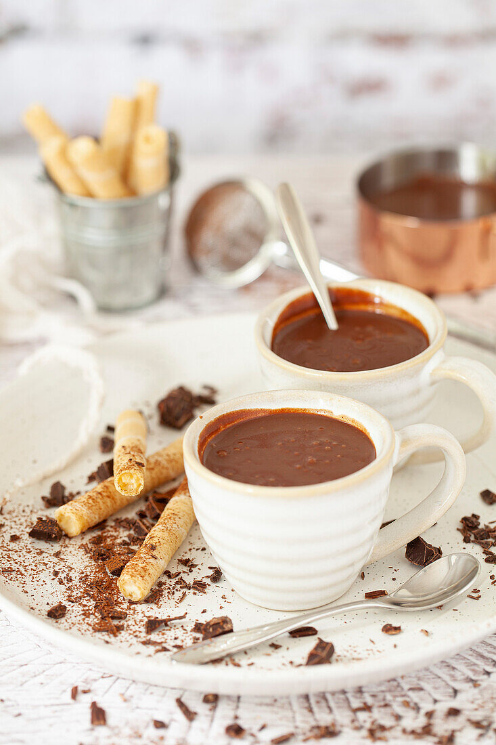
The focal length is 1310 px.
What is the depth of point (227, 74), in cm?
101.4
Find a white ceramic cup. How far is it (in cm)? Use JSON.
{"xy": [313, 515], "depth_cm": 45.4}
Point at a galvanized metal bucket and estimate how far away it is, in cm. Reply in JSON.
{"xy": [120, 243], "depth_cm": 71.9}
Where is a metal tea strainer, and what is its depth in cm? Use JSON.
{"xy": [258, 243], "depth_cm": 79.4}
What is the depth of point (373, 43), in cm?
99.6
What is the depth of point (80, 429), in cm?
58.6
